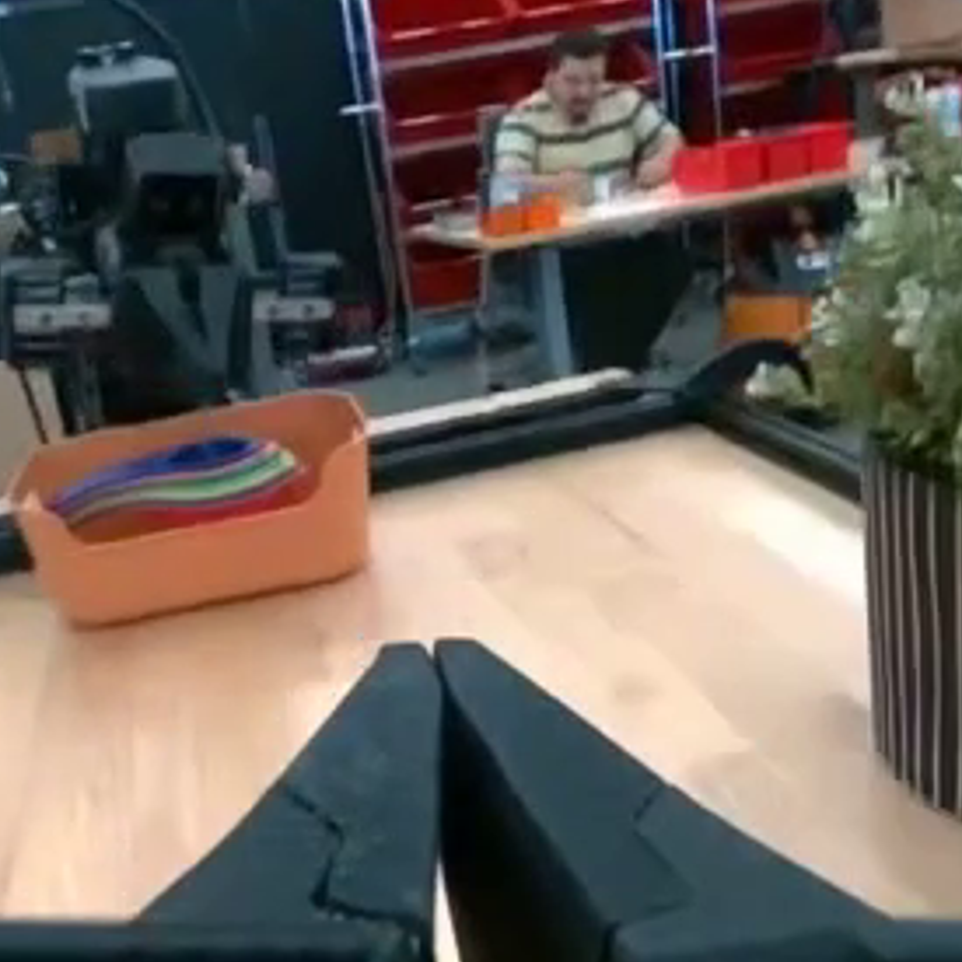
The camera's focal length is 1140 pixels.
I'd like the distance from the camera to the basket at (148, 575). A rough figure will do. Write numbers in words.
twenty-four inches
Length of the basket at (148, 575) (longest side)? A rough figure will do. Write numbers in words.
seven inches
